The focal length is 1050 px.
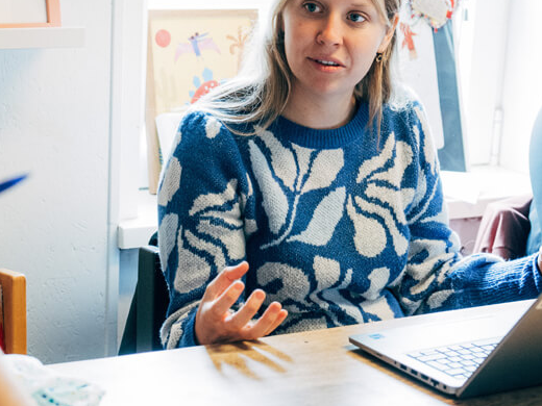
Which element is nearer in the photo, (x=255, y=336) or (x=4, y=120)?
(x=255, y=336)

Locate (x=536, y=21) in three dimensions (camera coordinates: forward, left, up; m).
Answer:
(3.14, -0.79, 0.54)

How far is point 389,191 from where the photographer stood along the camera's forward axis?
6.20 feet

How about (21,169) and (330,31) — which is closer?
(330,31)

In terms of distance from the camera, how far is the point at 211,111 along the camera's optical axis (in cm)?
182

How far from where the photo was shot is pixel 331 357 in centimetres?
144

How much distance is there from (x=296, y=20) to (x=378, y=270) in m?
0.46

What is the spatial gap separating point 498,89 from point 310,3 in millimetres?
1582

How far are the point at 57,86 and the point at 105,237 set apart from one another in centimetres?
38

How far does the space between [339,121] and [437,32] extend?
3.97 feet

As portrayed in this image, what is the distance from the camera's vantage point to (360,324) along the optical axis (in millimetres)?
1649

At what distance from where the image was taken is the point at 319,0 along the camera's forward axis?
5.99ft

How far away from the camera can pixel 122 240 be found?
98.7 inches

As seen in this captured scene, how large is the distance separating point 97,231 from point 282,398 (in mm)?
1292

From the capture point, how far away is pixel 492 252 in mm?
2299

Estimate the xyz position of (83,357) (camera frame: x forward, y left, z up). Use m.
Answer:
(2.55, 0.46, -0.38)

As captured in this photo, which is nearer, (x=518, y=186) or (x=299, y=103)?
(x=299, y=103)

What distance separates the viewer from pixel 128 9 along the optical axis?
98.9 inches

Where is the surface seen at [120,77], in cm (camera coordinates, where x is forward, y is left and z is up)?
(245, 35, 29)

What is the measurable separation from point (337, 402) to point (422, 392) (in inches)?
4.7

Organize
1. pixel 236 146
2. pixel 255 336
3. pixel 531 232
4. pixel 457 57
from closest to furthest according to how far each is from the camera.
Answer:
pixel 255 336 → pixel 236 146 → pixel 531 232 → pixel 457 57

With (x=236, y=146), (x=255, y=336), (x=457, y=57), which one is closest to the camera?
(x=255, y=336)

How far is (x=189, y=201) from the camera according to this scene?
1728 mm
